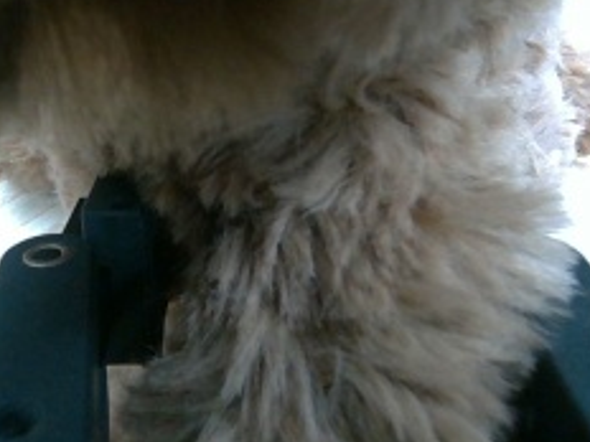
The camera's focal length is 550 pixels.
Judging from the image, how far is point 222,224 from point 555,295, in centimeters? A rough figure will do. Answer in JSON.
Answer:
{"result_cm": 4}
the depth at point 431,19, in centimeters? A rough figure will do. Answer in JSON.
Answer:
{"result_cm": 7}
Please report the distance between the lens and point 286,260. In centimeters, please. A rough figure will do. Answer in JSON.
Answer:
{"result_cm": 7}
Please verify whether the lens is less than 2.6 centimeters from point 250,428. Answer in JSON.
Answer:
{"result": false}
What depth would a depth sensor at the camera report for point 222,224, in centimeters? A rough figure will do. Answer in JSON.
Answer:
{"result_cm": 8}
